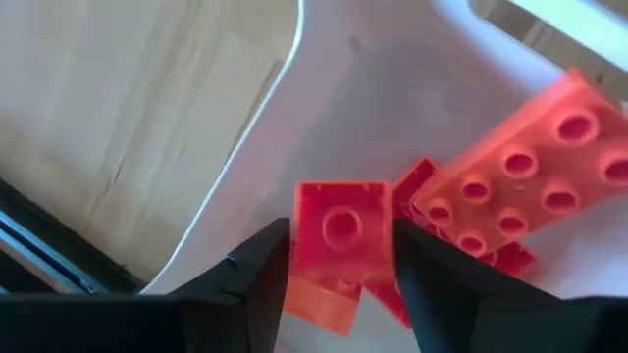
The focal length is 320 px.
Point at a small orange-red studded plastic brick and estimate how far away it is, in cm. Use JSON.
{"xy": [546, 167], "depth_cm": 9.1}
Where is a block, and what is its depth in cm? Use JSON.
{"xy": [385, 295], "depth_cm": 14.8}
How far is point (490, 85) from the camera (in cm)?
14.5
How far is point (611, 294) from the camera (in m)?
0.149
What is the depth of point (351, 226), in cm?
9.5
